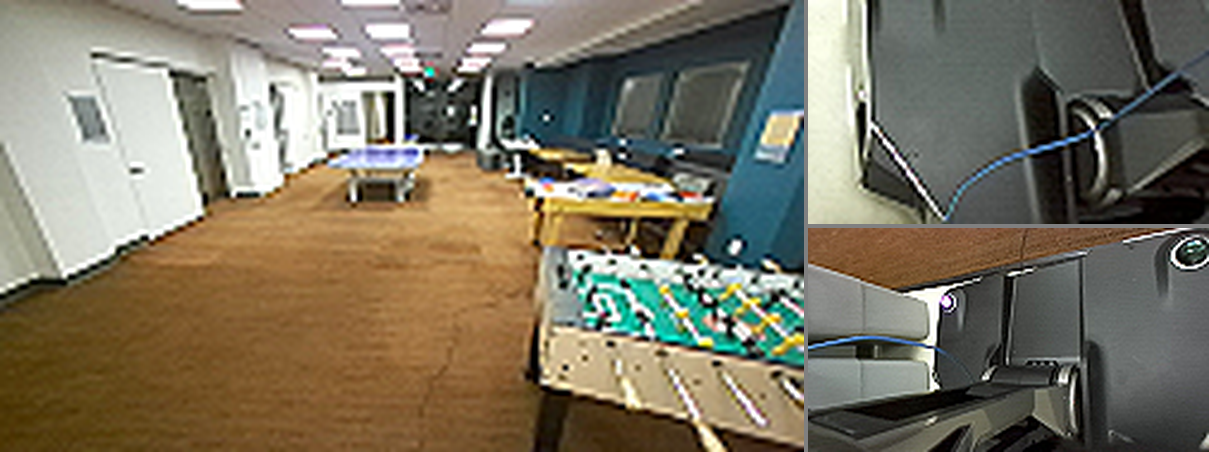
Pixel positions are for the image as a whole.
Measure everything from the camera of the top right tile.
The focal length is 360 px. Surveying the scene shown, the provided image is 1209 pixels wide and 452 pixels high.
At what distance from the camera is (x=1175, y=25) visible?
0.594 m

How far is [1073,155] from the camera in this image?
1.378 feet

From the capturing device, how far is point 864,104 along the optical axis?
1.364 feet

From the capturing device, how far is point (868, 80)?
40.7 cm

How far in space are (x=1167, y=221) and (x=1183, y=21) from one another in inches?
12.42

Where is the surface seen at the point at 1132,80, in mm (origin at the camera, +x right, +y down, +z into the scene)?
(188, -49, 573)

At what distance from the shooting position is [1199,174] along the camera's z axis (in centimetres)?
34.0

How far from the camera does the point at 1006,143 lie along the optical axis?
44.0 cm

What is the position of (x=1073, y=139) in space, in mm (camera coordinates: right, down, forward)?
(68, 29, 395)

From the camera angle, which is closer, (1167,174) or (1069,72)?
(1167,174)

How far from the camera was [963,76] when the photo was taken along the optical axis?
44.5cm

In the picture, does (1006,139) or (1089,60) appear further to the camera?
(1089,60)

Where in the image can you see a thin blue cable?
(1045, 147)

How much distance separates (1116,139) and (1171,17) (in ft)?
1.024

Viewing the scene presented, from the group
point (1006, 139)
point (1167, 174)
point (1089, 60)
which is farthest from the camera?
point (1089, 60)

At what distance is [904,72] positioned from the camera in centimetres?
42.2

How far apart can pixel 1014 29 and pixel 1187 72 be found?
0.289m

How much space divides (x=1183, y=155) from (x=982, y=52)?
25.0 centimetres
